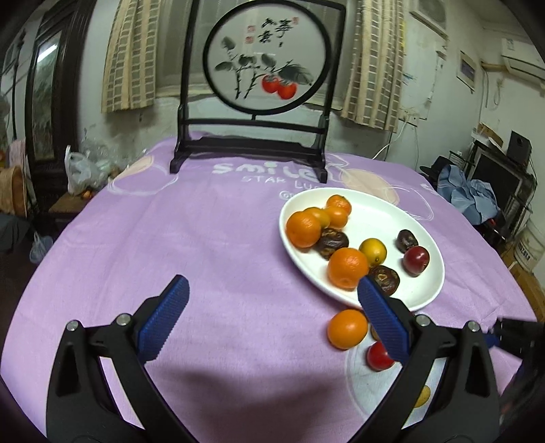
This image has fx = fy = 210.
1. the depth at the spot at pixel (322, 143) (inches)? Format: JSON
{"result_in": 19}
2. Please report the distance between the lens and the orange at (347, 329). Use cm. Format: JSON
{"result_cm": 15}
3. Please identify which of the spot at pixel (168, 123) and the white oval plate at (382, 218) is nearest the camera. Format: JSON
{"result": "white oval plate at (382, 218)"}
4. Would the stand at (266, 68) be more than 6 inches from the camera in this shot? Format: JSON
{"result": true}
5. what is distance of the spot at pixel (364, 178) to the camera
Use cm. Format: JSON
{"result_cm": 49}
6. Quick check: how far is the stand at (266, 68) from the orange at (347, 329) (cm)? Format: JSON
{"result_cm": 48}
